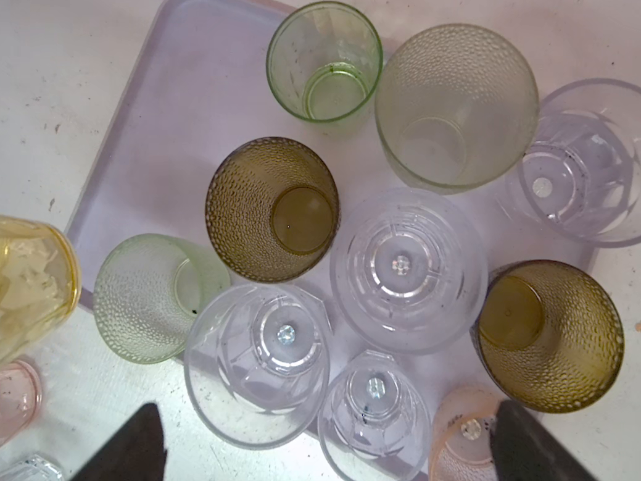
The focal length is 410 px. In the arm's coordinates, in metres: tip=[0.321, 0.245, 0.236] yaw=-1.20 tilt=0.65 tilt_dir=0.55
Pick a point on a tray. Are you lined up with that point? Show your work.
Tray: pixel (195, 103)
Where the gripper would land if lowered vertically: (367, 316)
Error right in the image ≈ -0.144 m
Error up in the image ≈ 0.161 m
Image right, in the arm's axes = (cos(yaw), sin(yaw)) = (cos(-1.20), sin(-1.20)) = (0.362, -0.932)
Image up, in the arm's axes = (-sin(yaw), cos(yaw)) = (0.932, 0.362)
Move = error right · image right + error up · image up = -0.144 · (0.362, -0.932) + 0.161 · (0.932, 0.362) = (0.098, 0.192) m
Target = tip + move = (0.321, 0.245) + (0.098, 0.192) = (0.419, 0.437) m
Distance to move = √(0.098² + 0.192²) = 0.216 m
Lined up (within 0.02 m)? 0.216 ≥ 0.02, so no
